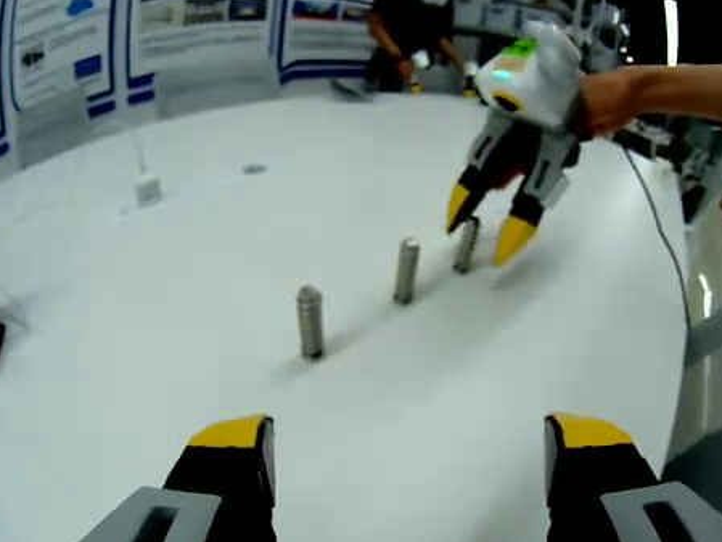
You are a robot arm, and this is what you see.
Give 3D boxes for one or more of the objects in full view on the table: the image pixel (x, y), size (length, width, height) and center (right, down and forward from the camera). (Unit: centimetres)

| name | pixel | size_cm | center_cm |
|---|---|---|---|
| metal spring | [309, 298] | [1.3, 0.9, 5.7] | [-3.2, 3.6, 21.4] |

